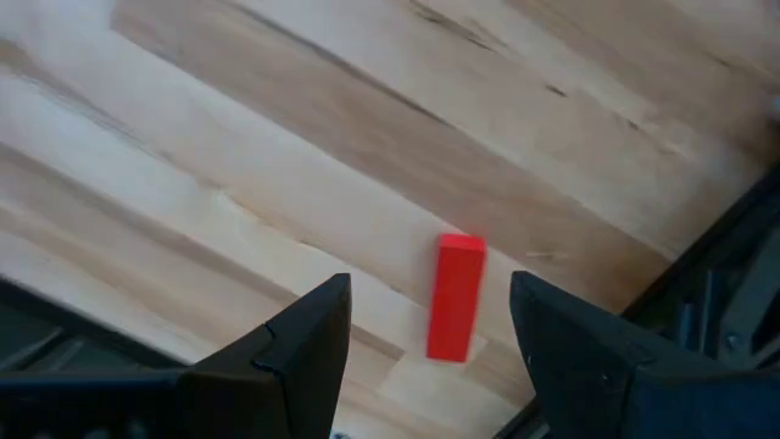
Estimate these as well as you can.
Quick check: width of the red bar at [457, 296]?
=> About 2.6 centimetres across.
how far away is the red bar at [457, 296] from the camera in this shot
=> The depth is 21.6 centimetres.
